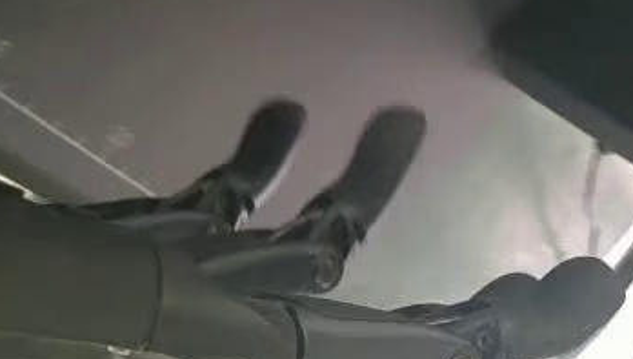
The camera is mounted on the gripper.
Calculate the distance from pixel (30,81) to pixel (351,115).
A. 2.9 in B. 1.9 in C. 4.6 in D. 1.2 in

C

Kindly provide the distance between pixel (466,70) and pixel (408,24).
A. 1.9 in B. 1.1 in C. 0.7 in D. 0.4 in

A

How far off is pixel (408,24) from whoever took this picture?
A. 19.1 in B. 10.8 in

B

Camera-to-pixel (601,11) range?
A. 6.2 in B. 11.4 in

B

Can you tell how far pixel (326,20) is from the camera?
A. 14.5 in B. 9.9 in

B

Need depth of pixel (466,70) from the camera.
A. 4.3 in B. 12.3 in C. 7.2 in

B

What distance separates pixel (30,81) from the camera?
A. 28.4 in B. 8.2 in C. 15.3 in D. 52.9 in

B

